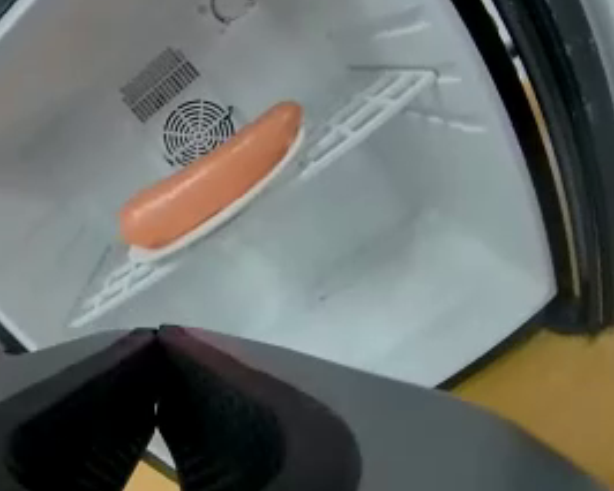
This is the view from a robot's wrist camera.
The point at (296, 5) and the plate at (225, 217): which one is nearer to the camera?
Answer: The plate at (225, 217)
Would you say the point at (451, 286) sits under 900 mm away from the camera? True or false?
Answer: True
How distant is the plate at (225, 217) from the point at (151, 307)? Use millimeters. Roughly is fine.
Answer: About 219 mm
